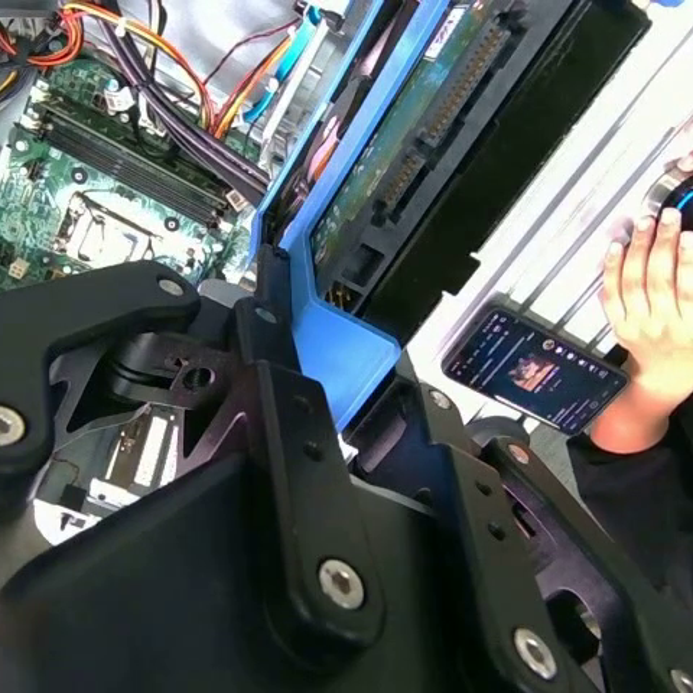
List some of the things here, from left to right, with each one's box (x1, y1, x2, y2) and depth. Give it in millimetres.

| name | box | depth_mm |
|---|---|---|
| green computer motherboard | [310, 0, 502, 270] | 124 |
| black smartphone | [442, 306, 629, 435] | 500 |

